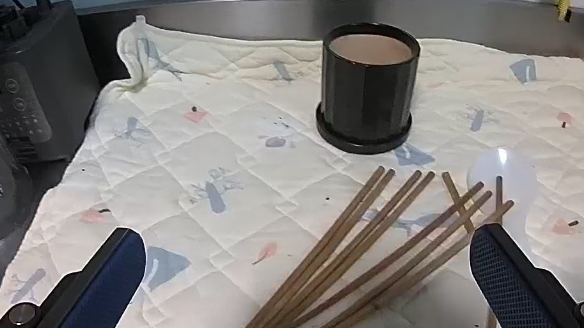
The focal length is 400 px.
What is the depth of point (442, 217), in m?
0.35
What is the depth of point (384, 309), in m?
0.28
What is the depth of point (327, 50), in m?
0.39
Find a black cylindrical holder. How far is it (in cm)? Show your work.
Position in the image: (368, 85)
Opposite edges: (320, 83), (413, 94)
Size in the image = √((413 - 320)² + (94 - 83)²) = 94 px
Actual size ≈ 9.8 cm
Distance = focal length × actual size / size in the image = 400 × 9.8 / 94 = 41.7 cm
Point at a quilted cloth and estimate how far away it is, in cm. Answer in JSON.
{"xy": [203, 169], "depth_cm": 40.8}
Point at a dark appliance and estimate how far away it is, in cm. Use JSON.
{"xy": [31, 79], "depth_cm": 34.8}
